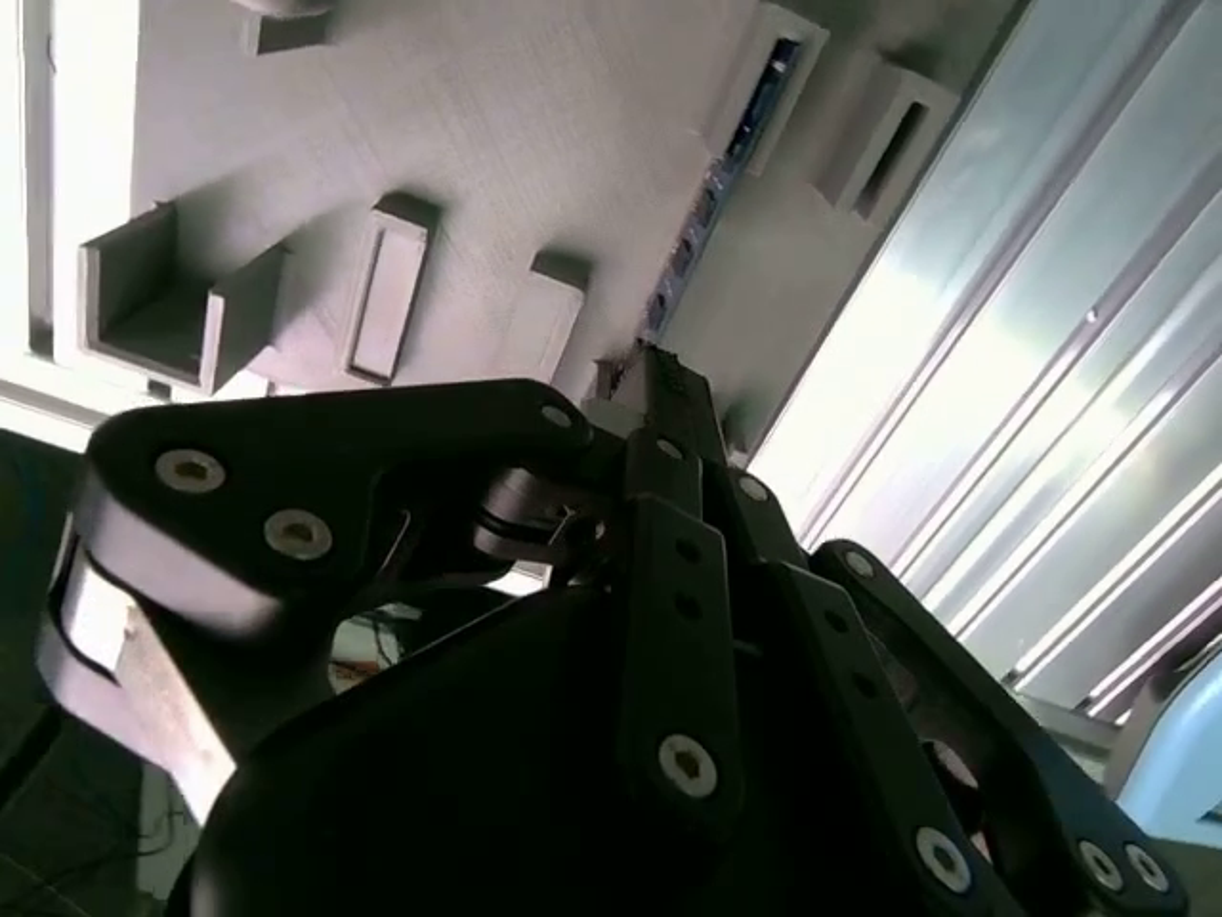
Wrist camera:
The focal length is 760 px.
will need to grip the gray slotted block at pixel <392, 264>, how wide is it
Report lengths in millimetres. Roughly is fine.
18 millimeters
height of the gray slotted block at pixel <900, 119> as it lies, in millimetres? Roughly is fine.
25 millimeters
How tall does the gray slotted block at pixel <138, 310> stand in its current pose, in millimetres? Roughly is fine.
39 millimeters
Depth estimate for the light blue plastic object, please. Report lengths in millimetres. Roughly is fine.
287 millimeters
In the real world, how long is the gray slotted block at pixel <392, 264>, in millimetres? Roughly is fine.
59 millimeters
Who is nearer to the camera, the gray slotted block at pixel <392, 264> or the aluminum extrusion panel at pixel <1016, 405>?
The gray slotted block
